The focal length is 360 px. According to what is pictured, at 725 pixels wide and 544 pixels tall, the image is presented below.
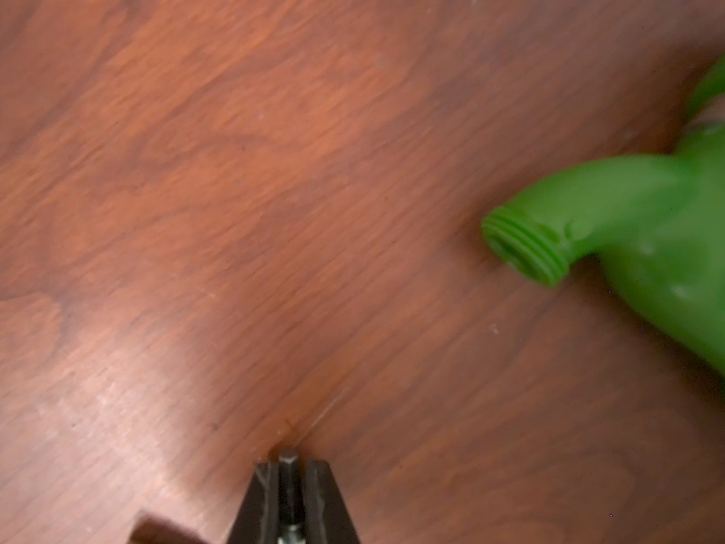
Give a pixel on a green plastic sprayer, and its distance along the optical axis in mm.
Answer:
[689, 230], 91 mm

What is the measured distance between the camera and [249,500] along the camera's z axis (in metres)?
0.08

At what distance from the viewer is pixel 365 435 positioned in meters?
0.10

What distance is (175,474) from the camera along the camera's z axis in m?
0.09

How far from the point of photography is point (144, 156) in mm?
75

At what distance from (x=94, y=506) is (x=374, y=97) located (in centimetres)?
11.9

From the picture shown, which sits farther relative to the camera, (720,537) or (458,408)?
(720,537)

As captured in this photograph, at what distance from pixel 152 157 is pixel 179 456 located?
0.07 m

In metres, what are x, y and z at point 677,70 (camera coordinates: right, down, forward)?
(0.076, -0.046, 0.107)

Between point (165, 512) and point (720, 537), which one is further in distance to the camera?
point (720, 537)

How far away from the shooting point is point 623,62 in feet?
0.34

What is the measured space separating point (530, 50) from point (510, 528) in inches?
4.75

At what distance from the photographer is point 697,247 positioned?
91 mm

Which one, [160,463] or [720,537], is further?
[720,537]

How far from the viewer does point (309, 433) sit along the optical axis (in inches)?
3.72

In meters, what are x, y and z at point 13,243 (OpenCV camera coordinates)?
(-0.079, -0.006, 0.069)

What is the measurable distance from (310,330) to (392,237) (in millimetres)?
30

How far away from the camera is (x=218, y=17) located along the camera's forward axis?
0.08 meters
